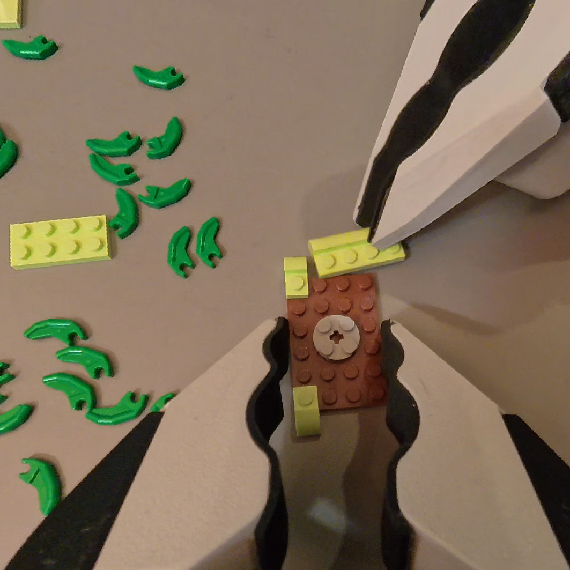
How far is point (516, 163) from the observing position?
0.449ft

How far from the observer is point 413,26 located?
0.682 feet

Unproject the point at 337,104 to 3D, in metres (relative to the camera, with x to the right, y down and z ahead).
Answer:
(0.024, -0.070, 0.193)

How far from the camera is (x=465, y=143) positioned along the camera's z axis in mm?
125

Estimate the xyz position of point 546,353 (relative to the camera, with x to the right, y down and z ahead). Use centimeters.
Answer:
(9.6, 2.5, 14.5)

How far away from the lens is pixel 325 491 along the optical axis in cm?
13.0

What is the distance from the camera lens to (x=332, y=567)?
121 millimetres

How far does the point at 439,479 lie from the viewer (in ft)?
0.23

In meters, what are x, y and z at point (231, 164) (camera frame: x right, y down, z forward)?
(-0.018, -0.043, 0.184)

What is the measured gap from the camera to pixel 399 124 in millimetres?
148

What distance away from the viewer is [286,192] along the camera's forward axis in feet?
0.58

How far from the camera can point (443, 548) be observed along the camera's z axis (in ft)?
0.19
